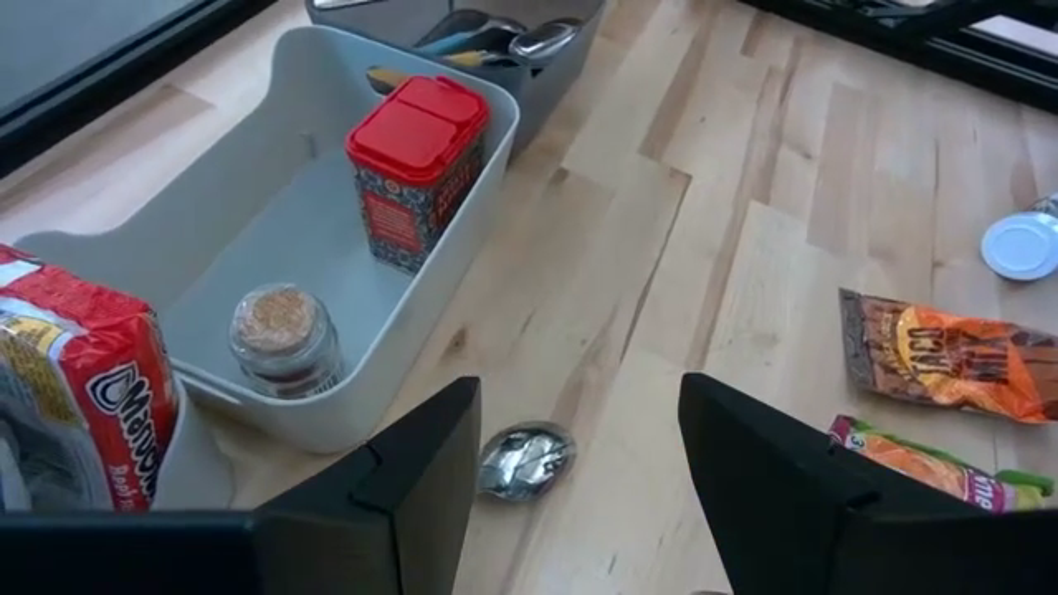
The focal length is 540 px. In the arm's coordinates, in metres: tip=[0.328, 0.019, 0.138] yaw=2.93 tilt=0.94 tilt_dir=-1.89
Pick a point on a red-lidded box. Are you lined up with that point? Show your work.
Red-lidded box: pixel (417, 142)
Going straight down, the gripper lands at: (508, 535)
Offset right in the image ≈ -0.054 m
Offset up in the image ≈ 0.149 m
Image right, in the arm's axes = (cos(yaw), sin(yaw)) = (cos(2.93), sin(2.93)) = (-0.978, 0.210)
Image up, in the arm's axes = (-sin(yaw), cos(yaw)) = (-0.210, -0.978)
Move = offset right × image right + offset up × image up = -0.054 × (-0.978, 0.210) + 0.149 × (-0.210, -0.978) = (0.022, -0.157) m
Goal = tip + move = (0.328, 0.019) + (0.022, -0.157) = (0.350, -0.138) m
Distance to move = √(0.022² + (-0.157)²) = 0.159 m
Lined up (within 0.02 m)? 0.159 ≥ 0.02, so no
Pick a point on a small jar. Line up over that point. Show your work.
Small jar: pixel (281, 333)
Going straight down, the gripper lands at: (508, 535)
Offset right in the image ≈ -0.095 m
Offset up in the image ≈ 0.058 m
Image right, in the arm's axes = (cos(yaw), sin(yaw)) = (cos(2.93), sin(2.93)) = (-0.978, 0.210)
Image up, in the arm's axes = (-sin(yaw), cos(yaw)) = (-0.210, -0.978)
Move = offset right × image right + offset up × image up = -0.095 × (-0.978, 0.210) + 0.058 × (-0.210, -0.978) = (0.081, -0.077) m
Goal = tip + move = (0.328, 0.019) + (0.081, -0.077) = (0.409, -0.058) m
Distance to move = √(0.081² + (-0.077)²) = 0.112 m
Lined up before the move (within 0.02 m)? 0.112 ≥ 0.02, so no
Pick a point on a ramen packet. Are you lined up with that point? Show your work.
Ramen packet: pixel (928, 356)
Going straight down, the gripper lands at: (508, 535)
Offset right in the image ≈ 0.245 m
Offset up in the image ≈ 0.102 m
Image right, in the arm's axes = (cos(yaw), sin(yaw)) = (cos(2.93), sin(2.93)) = (-0.978, 0.210)
Image up, in the arm's axes = (-sin(yaw), cos(yaw)) = (-0.210, -0.978)
Move = offset right × image right + offset up × image up = 0.245 × (-0.978, 0.210) + 0.102 × (-0.210, -0.978) = (-0.261, -0.048) m
Goal = tip + move = (0.328, 0.019) + (-0.261, -0.048) = (0.067, -0.029) m
Distance to move = √((-0.261)² + (-0.048)²) = 0.265 m
Lined up (within 0.02 m)? 0.265 ≥ 0.02, so no
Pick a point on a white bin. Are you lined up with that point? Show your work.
White bin: pixel (252, 223)
Going straight down, the gripper lands at: (508, 535)
Offset right in the image ≈ -0.152 m
Offset up in the image ≈ 0.162 m
Image right, in the arm's axes = (cos(yaw), sin(yaw)) = (cos(2.93), sin(2.93)) = (-0.978, 0.210)
Image up, in the arm's axes = (-sin(yaw), cos(yaw)) = (-0.210, -0.978)
Move = offset right × image right + offset up × image up = -0.152 × (-0.978, 0.210) + 0.162 × (-0.210, -0.978) = (0.115, -0.190) m
Goal = tip + move = (0.328, 0.019) + (0.115, -0.190) = (0.443, -0.171) m
Distance to move = √(0.115² + (-0.190)²) = 0.222 m
Lined up (within 0.02 m)? 0.222 ≥ 0.02, so no
